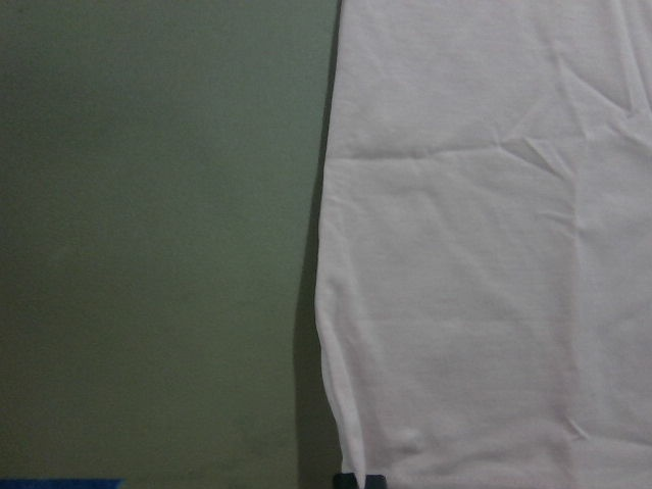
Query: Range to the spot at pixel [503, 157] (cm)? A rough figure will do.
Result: about 19 centimeters
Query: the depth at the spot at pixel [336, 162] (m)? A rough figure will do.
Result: about 0.18 meters
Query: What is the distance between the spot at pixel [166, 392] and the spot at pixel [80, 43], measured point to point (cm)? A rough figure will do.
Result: about 12 centimeters
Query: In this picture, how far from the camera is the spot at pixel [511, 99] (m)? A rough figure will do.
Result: about 0.19 meters
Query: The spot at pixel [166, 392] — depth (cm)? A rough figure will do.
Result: about 16 centimeters
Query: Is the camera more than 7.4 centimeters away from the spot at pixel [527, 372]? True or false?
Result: true
